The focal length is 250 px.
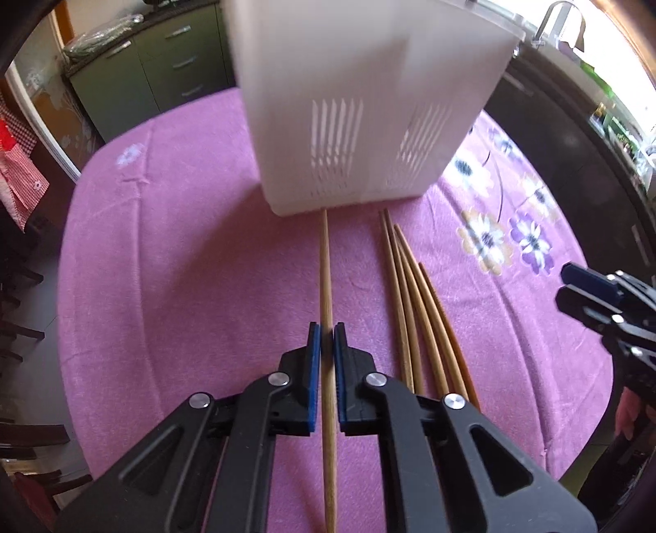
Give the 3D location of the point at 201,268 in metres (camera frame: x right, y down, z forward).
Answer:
(-0.088, 0.000, 0.165)

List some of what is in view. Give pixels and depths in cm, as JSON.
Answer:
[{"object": "single chopstick", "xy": [326, 267], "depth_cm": 14.9}, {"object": "white utensil basket", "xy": [361, 103], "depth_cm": 9.9}]

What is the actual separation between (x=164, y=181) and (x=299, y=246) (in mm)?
152

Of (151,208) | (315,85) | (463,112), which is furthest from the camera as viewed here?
(151,208)

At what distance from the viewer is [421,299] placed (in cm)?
16.4

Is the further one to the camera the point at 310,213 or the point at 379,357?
the point at 310,213

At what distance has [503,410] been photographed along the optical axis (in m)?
0.136

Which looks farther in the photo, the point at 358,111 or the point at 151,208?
the point at 151,208

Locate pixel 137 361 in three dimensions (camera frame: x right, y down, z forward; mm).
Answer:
(-136, 67, 137)

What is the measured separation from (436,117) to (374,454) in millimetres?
205

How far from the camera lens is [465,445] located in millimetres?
45

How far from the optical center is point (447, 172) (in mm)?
214

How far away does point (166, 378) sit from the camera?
0.135 m

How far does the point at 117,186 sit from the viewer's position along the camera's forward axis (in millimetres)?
192

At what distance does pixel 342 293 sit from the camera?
0.542 ft

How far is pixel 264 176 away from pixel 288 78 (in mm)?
66

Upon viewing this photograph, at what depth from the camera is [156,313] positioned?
0.495 feet

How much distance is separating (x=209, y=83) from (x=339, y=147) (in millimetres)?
1675
